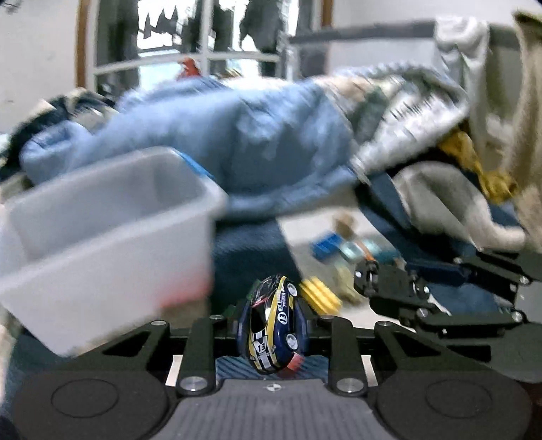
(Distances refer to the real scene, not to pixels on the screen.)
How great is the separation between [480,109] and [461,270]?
1.782 feet

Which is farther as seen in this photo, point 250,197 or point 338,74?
point 338,74

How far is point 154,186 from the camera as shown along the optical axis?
360 millimetres

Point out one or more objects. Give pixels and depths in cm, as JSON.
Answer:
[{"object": "blue-and-yellow toy car", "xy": [273, 331], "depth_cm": 11.3}]

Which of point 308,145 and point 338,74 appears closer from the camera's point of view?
point 308,145

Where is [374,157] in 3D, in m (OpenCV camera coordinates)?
(0.203, -0.127, 0.486)

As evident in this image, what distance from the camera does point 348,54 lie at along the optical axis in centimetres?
90.8

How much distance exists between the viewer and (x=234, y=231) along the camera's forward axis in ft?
1.44

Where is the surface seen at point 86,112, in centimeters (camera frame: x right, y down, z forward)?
(-55.2, -34.0, 60.9)

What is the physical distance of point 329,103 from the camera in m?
0.48

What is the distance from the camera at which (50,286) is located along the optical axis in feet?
0.54

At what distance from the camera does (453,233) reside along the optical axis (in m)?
0.35

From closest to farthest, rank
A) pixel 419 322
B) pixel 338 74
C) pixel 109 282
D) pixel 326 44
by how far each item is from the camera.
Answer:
1. pixel 419 322
2. pixel 109 282
3. pixel 338 74
4. pixel 326 44

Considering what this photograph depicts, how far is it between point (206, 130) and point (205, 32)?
2194 millimetres

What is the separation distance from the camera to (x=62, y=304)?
181 mm

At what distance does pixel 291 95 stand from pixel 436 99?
0.34m

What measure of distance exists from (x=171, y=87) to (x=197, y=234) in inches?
14.81

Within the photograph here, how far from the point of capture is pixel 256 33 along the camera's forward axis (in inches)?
95.09
